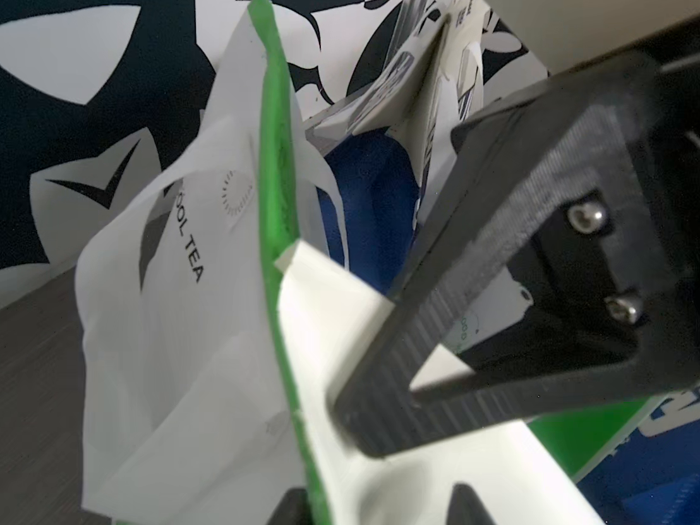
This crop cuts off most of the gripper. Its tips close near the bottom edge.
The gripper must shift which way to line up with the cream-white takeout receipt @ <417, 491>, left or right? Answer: right
